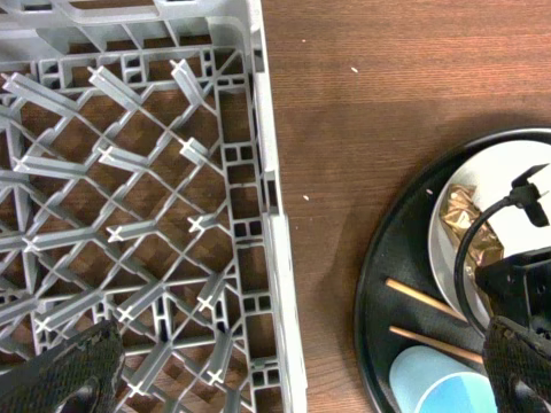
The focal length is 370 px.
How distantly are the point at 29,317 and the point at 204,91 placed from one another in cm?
24.8

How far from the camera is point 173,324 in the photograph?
337 millimetres

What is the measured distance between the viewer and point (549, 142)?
0.340 m

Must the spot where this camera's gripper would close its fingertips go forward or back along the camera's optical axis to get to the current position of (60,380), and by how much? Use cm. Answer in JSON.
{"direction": "back", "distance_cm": 1.9}

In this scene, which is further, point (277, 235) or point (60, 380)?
point (277, 235)

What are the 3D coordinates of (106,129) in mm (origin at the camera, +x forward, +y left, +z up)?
(342, 149, 68)

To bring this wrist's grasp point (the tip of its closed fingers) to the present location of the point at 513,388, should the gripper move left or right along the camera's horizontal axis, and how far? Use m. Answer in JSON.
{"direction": "right", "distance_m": 0.047}

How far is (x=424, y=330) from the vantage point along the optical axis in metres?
0.349

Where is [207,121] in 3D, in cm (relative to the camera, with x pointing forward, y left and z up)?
(34.1, 6.0, 7.7)

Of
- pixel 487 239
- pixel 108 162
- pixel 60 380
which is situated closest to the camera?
pixel 60 380

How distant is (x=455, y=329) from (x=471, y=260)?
8.1 centimetres

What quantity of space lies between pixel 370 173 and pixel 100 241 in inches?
9.83

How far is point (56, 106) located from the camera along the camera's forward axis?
30.9 cm

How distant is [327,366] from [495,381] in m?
0.287

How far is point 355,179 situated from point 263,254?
112 millimetres

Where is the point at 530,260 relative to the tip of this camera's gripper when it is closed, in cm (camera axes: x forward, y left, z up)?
(14.8, -17.0, -0.4)

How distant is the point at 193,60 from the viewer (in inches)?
13.27

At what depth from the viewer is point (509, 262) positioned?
9.97 inches

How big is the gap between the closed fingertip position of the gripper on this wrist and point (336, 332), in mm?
275

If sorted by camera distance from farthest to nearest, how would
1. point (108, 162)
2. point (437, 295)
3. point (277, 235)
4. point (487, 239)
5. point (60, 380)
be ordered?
1. point (437, 295)
2. point (487, 239)
3. point (108, 162)
4. point (277, 235)
5. point (60, 380)

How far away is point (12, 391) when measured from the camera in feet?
0.214

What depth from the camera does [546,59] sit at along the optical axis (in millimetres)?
355

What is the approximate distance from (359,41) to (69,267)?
13.26 inches

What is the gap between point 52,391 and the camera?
7.4 cm

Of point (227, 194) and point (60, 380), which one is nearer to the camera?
point (60, 380)

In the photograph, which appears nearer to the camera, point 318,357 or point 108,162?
point 108,162

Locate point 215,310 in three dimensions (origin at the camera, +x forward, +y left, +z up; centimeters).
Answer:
(33.6, 5.3, -9.2)
